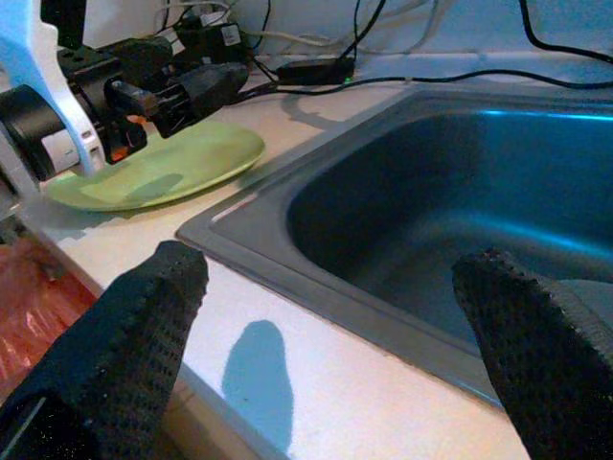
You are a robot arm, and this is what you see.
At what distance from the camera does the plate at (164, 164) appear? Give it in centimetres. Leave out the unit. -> 45.7
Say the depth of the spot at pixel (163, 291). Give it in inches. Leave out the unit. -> 3.0
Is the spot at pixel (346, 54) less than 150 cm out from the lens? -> Yes.
